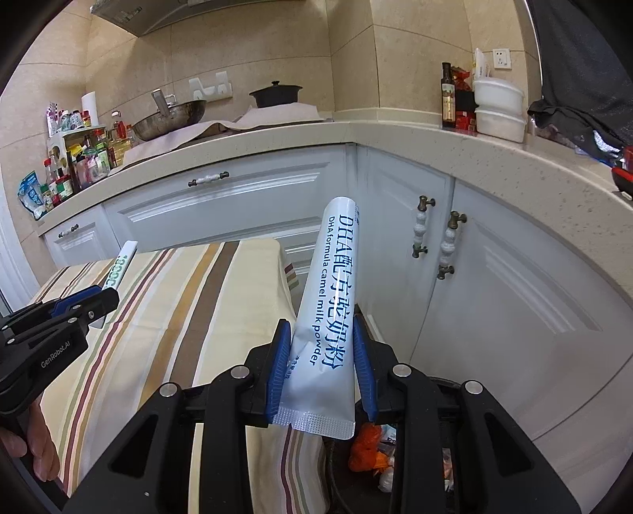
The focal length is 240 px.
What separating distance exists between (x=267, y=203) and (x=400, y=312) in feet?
1.54

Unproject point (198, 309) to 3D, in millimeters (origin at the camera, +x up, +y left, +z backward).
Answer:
(-55, 151, -274)

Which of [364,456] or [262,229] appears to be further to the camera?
[262,229]

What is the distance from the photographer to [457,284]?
1.149 ft

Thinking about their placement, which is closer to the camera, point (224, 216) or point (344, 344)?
point (344, 344)

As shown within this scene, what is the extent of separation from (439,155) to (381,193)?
0.27 m

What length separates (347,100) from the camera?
0.85m

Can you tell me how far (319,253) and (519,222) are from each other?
9.64 inches

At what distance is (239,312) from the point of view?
0.876 feet

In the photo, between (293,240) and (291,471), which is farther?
(293,240)

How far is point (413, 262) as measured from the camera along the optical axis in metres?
0.48

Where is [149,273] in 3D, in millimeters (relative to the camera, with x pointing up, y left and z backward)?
(-14, 300, -352)

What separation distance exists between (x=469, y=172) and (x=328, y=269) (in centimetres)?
24.2

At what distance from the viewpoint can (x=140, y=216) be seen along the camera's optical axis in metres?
0.58

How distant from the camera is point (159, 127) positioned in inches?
23.35

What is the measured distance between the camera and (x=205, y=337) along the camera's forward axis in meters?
0.24

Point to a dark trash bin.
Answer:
(447, 466)

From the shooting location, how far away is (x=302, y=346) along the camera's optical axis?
10.7cm
